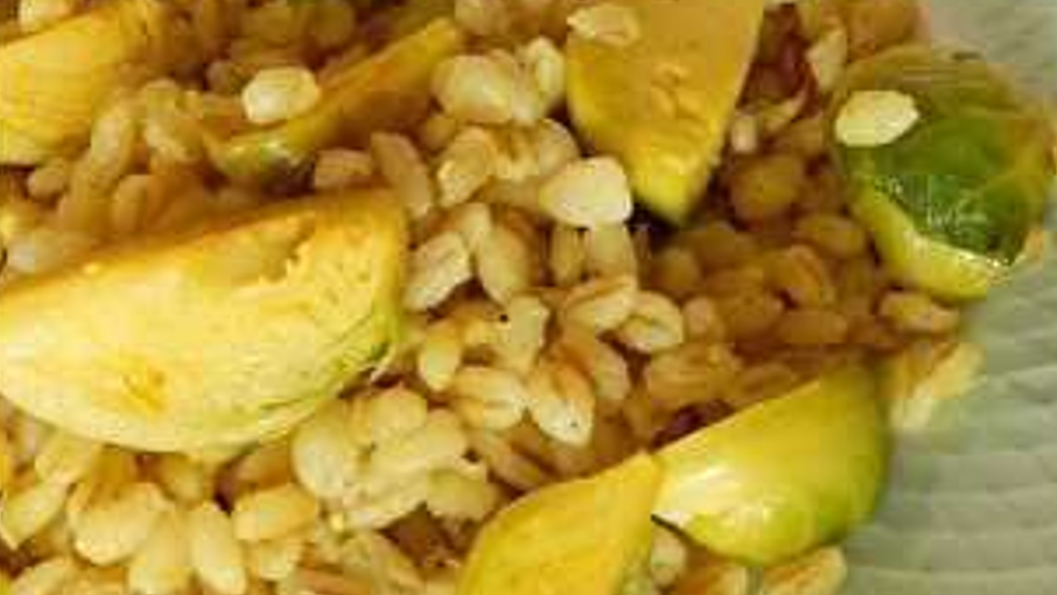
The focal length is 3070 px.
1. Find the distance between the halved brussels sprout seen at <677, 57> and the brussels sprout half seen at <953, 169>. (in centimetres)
3.6 cm
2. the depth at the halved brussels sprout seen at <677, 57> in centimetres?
36.2 cm
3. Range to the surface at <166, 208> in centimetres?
34.4 cm
